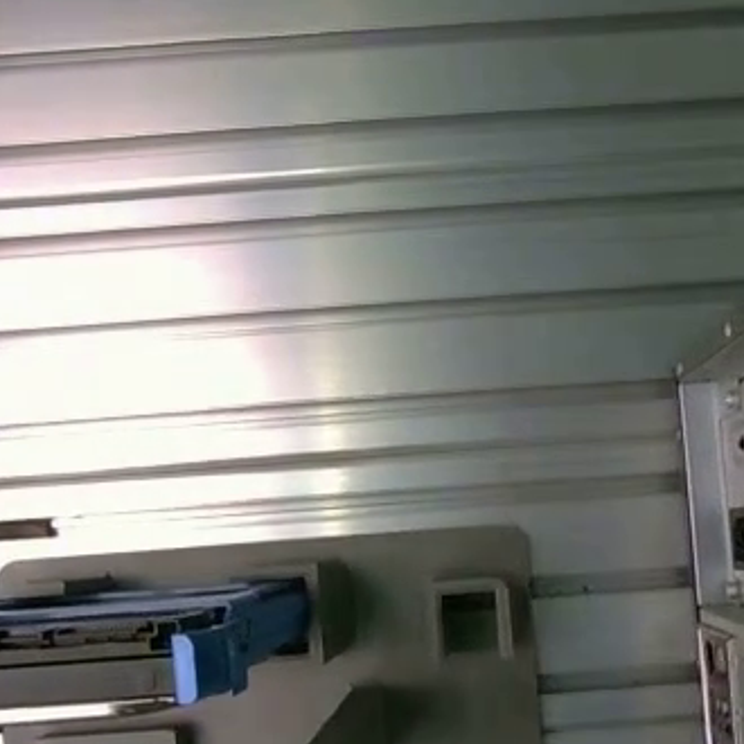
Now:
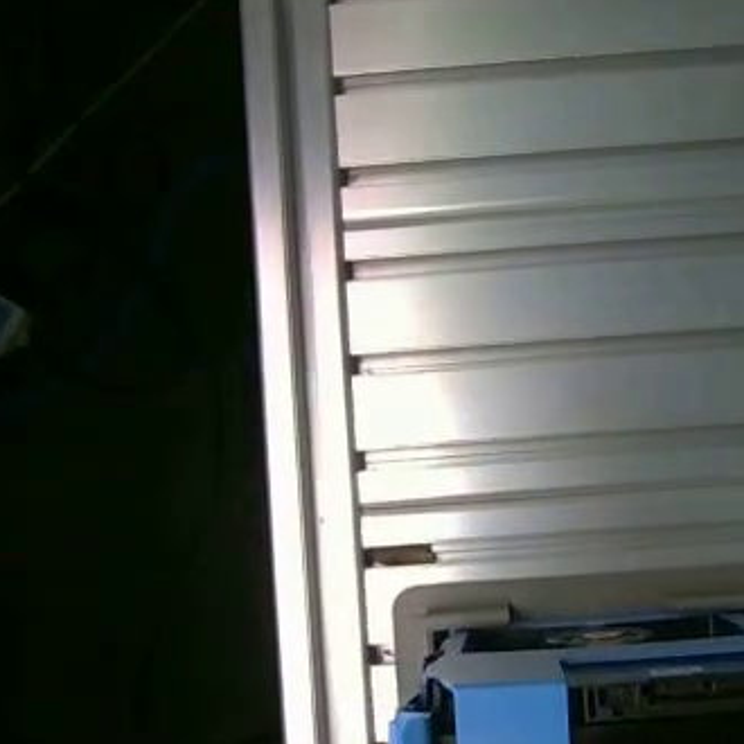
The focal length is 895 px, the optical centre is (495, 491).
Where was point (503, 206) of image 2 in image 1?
[118, 186]
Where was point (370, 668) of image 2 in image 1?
out of view
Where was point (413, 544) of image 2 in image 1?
[28, 519]
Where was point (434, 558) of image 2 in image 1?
[52, 532]
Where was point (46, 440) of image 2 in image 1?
out of view
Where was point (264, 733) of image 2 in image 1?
hidden
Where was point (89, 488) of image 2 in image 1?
out of view
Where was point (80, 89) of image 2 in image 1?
out of view
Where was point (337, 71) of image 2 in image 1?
out of view
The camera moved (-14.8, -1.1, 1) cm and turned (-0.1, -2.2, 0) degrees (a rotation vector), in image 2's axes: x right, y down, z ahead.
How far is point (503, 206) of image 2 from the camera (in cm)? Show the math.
Same point in image 1: (118, 186)
Lens distortion: small
With the camera's turn undone = (118, 186) rotated by (0.1, 2.2, 0) degrees = (158, 189)
Shift in x = 158 - 503 = -345 px
Pixels from centre = 158 - 495 = -337 px
Depth = (focal length * move right - pixels from centre * move ahead) / shift = (895 * (-14.8) - (-337) * 1) / (-345) = (-13246 - (-337)) / (-345) = -12909 / (-345) = 37.4 cm
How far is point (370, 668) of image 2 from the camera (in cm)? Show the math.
Same point in image 1: out of view, so can't triangulate
Depth ≈ 36.4 cm
